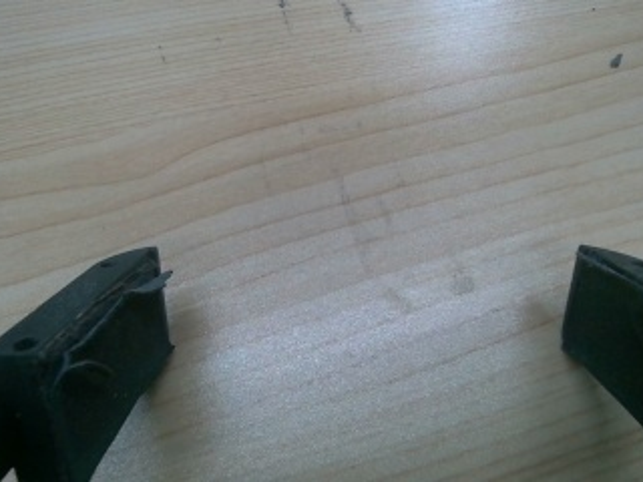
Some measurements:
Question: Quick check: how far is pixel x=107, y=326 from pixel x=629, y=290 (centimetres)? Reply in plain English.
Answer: The actual distance between pixel x=107, y=326 and pixel x=629, y=290 is close to 8.5 cm.

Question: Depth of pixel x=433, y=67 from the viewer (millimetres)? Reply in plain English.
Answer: Looking through the camera, pixel x=433, y=67 is about 139 mm away.

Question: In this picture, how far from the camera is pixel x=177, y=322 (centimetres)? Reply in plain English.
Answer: The camera is separated from pixel x=177, y=322 by 10.3 cm.

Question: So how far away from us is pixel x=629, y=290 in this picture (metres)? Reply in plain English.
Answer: The distance between the lens and pixel x=629, y=290 is 0.071 m.

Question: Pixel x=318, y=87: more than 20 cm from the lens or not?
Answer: No

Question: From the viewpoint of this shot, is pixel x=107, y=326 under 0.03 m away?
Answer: No

